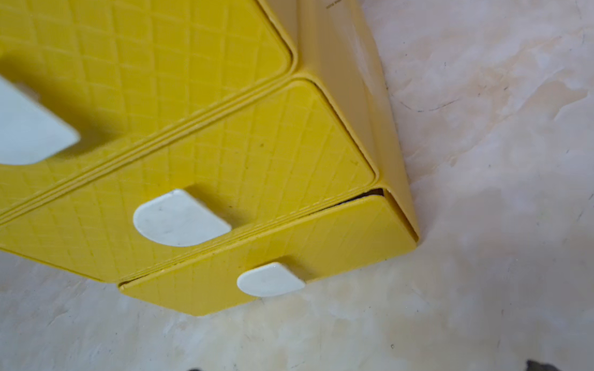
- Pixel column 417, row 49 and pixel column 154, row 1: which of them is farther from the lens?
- pixel column 417, row 49
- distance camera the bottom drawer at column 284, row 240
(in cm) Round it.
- 21 cm
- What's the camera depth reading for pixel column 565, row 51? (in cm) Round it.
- 24 cm
